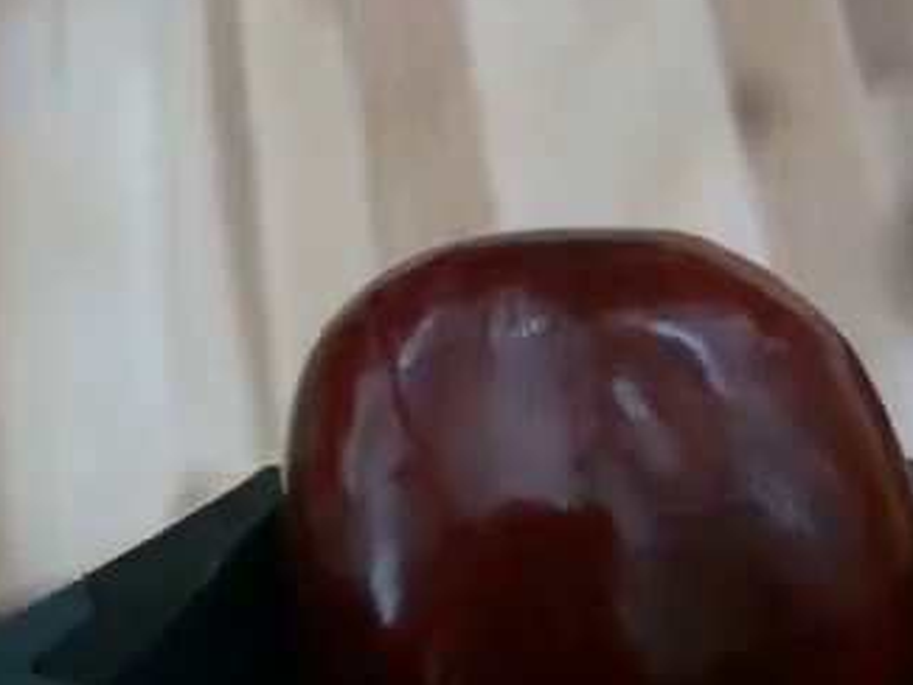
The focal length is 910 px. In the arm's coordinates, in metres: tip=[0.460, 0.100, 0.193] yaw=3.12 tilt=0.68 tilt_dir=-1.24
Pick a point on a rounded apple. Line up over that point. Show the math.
Rounded apple: at (596, 543)
Spot straight below the gripper: (567, 506)
Error right in the image ≈ 0.008 m
Error up in the image ≈ -0.007 m
Image right, in the arm's axes = (cos(yaw), sin(yaw)) = (cos(3.12), sin(3.12)) = (-1.000, 0.022)
Image up, in the arm's axes = (-sin(yaw), cos(yaw)) = (-0.022, -1.000)
Move = error right × image right + error up × image up = 0.008 × (-1.000, 0.022) + (-0.007) × (-0.022, -1.000) = (-0.008, 0.007) m
Goal = tip + move = (0.460, 0.100) + (-0.008, 0.007) = (0.452, 0.107) m
Length of the move = √((-0.008)² + 0.007²) = 0.011 m
Lined up to begin with (within 0.02 m)? 0.011 < 0.02, so yes
